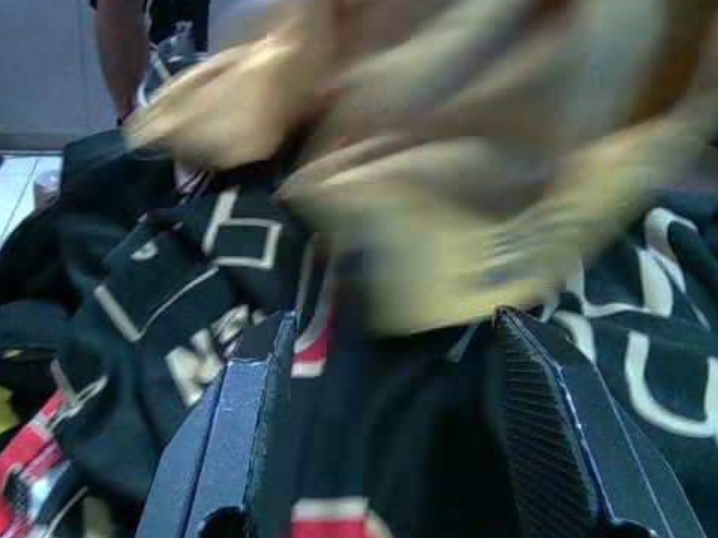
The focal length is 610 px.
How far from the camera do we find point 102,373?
0.472 feet

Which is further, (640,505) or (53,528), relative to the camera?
(53,528)

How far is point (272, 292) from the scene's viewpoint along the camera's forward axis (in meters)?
0.148

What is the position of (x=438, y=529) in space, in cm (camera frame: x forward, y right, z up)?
(11.6, 1.5, -4.8)

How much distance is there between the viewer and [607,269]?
0.544ft

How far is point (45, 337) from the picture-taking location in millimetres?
212

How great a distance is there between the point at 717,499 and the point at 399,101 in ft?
0.339

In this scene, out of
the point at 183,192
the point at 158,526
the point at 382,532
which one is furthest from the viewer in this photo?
the point at 183,192

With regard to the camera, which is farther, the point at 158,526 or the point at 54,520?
the point at 54,520

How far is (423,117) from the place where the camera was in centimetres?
13.9

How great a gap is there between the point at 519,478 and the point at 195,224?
0.108 metres

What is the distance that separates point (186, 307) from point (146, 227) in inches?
1.46

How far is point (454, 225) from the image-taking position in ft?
0.437

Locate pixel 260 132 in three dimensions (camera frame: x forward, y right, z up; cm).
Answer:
(17.2, -2.8, 3.9)

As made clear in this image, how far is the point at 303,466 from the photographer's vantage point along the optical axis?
0.396ft

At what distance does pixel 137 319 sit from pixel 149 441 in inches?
1.35

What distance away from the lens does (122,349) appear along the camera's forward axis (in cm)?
14.9

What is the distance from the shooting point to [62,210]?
239mm

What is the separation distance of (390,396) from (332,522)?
0.089 ft

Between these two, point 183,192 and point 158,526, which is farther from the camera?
point 183,192

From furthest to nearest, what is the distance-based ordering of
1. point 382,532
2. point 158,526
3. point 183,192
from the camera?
point 183,192, point 382,532, point 158,526

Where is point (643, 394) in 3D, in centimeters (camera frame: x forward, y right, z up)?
(13.2, 5.9, -2.6)

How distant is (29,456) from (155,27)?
1.123 m
